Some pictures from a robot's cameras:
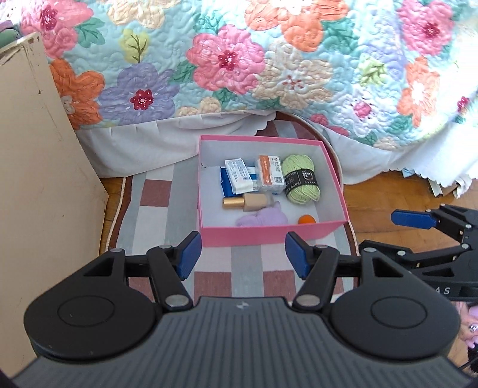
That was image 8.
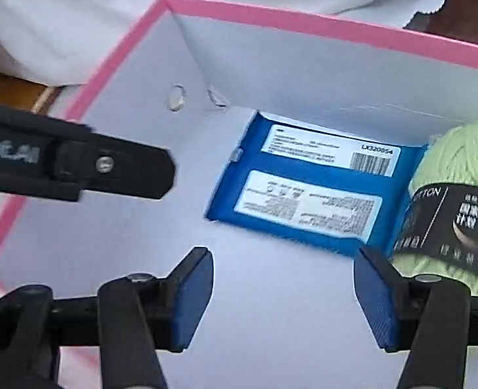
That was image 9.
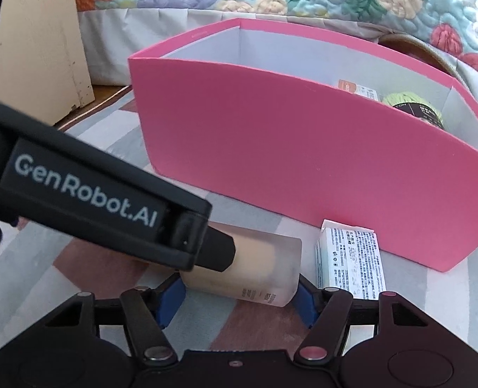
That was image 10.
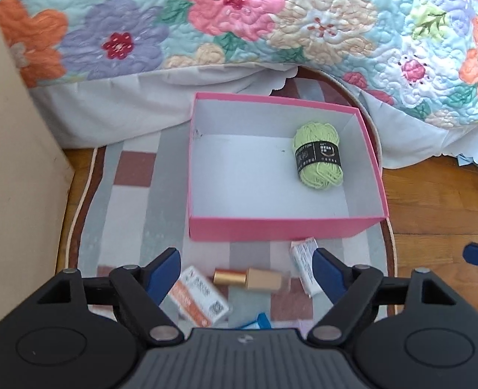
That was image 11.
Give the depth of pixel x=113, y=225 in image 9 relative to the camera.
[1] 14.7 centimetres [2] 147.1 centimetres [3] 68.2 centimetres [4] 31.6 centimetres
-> [4] 31.6 centimetres
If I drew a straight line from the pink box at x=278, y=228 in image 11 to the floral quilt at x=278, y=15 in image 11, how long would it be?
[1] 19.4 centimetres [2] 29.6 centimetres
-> [2] 29.6 centimetres
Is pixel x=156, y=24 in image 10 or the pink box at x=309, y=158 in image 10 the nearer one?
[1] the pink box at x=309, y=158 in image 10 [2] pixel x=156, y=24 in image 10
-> [1] the pink box at x=309, y=158 in image 10
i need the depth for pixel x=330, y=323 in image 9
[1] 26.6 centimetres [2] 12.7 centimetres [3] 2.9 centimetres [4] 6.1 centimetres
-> [1] 26.6 centimetres
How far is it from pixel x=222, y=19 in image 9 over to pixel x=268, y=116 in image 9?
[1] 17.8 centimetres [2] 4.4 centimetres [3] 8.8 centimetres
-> [3] 8.8 centimetres
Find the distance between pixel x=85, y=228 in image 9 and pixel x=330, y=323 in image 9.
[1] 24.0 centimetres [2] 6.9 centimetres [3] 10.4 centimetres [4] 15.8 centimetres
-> [4] 15.8 centimetres
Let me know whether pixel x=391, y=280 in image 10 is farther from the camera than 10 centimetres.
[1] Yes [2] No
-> [1] Yes
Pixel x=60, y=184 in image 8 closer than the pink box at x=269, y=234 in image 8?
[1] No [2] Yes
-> [2] Yes
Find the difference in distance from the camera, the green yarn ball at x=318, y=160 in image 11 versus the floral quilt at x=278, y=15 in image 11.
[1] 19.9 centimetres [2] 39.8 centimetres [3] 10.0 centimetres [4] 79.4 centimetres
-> [3] 10.0 centimetres
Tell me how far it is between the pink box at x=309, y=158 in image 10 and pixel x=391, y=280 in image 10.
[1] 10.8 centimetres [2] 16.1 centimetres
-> [1] 10.8 centimetres
